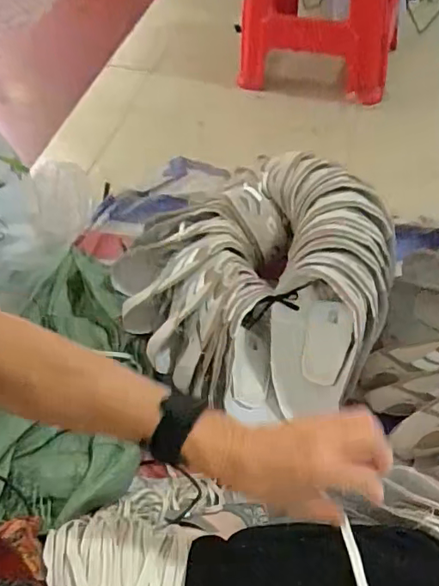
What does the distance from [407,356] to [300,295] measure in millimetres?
192

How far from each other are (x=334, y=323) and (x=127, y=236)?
19.88 inches

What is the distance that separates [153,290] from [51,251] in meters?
0.24

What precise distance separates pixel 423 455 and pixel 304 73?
1.14 meters

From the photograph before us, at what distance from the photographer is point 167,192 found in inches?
48.16

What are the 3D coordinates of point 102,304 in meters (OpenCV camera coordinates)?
(-0.192, 0.032, 0.929)

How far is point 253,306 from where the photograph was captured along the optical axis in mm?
825

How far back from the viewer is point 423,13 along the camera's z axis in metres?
1.86

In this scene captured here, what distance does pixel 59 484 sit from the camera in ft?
2.35

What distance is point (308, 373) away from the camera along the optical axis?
2.669 feet

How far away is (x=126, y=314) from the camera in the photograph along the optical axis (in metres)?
0.90

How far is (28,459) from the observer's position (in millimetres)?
738

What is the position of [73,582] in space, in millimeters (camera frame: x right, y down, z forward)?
(-108, 214, 363)

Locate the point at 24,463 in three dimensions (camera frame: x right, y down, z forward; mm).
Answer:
(-270, 245, 733)

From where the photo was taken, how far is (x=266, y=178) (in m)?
1.06

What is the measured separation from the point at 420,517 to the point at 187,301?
0.50m

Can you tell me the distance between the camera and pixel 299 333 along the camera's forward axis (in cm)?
82.6
